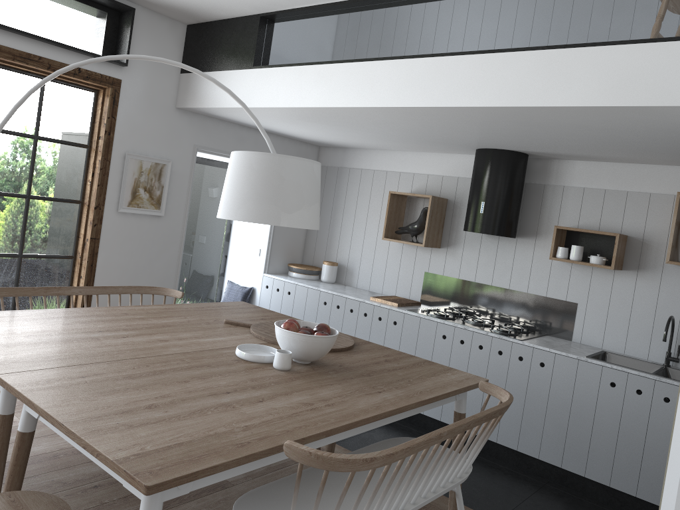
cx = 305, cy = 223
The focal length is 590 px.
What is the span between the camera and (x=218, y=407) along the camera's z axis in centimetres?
206

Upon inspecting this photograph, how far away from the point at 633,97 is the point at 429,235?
261 centimetres

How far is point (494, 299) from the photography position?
4957mm

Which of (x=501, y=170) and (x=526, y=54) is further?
(x=501, y=170)

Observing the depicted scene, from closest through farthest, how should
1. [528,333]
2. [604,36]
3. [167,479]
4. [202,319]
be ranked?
1. [167,479]
2. [604,36]
3. [202,319]
4. [528,333]

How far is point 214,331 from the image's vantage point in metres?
3.17

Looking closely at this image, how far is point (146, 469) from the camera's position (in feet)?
5.06

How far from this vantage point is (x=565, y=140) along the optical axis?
149 inches

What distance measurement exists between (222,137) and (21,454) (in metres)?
3.65

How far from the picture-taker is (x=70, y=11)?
14.0 ft

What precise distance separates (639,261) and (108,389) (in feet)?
12.6

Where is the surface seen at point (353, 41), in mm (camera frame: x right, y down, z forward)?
(306, -1188, 3828)

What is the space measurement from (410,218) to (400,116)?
191 cm

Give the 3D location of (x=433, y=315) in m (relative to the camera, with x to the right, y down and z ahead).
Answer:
(1.04, 0.74, 4.75)

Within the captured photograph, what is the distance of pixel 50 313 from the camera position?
3.05 meters

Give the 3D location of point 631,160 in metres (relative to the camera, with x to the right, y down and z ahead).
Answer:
(2.34, -0.45, 4.22)

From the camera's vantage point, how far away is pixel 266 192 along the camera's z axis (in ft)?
7.72

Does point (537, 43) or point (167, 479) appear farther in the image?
point (537, 43)

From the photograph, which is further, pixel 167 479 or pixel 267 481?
pixel 267 481

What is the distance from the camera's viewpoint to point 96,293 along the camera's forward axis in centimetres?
365

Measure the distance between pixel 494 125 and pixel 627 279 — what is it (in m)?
1.73

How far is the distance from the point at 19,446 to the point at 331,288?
12.3 ft

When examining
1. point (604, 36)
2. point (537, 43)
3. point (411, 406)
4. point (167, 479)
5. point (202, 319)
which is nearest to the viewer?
point (167, 479)
